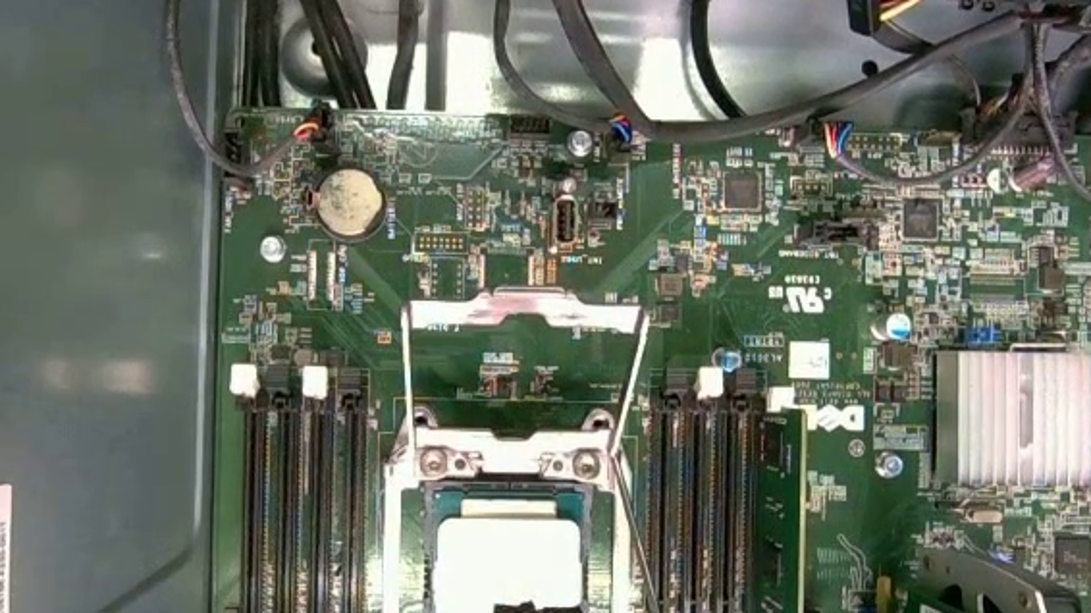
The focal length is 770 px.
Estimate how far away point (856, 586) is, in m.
0.240
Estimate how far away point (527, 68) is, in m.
0.253
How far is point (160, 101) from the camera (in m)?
0.195
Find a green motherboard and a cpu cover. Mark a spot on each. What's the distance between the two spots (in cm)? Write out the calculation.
Green motherboard: at (455, 197), depth ~ 23.8 cm
Cpu cover: at (523, 309), depth ~ 23.4 cm
Gap in the image plane ~ 4.1 cm
Depth gap = 23.8 - 23.4 = 0.4 cm
Total distance = sqrt(gap in the image plane**2 + depth gap**2) = sqrt(4.1**2 + 0.4**2) = 4.1 cm
